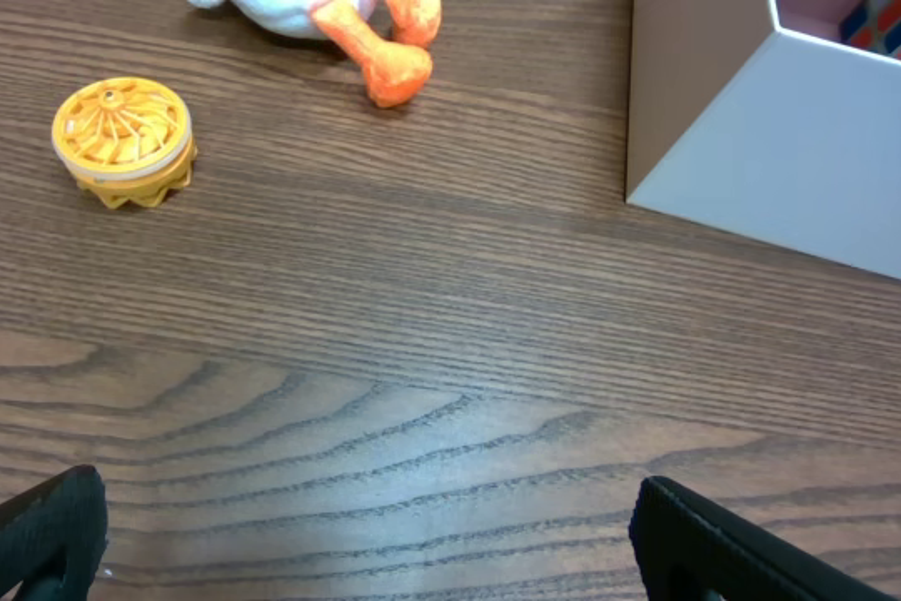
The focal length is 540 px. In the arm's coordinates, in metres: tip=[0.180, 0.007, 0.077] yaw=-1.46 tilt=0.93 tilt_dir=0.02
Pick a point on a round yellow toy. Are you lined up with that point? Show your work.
Round yellow toy: at (124, 142)
Where the gripper would land, going straight down: (335, 530)
Error right in the picture ≈ -0.085 m
Error up in the picture ≈ 0.131 m
Picture right, in the arm's axes = (cos(yaw), sin(yaw)) = (cos(-1.46), sin(-1.46)) = (0.111, -0.994)
Picture up, in the arm's axes = (-sin(yaw), cos(yaw)) = (0.994, 0.111)
Move = error right · picture right + error up · picture up = -0.085 · (0.111, -0.994) + 0.131 · (0.994, 0.111) = (0.121, 0.099) m
New position = tip + move = (0.180, 0.007) + (0.121, 0.099) = (0.301, 0.106) m
Distance to move = √(0.121² + 0.099²) = 0.156 m
Lined up (within 0.02 m)? 0.156 ≥ 0.02, so no
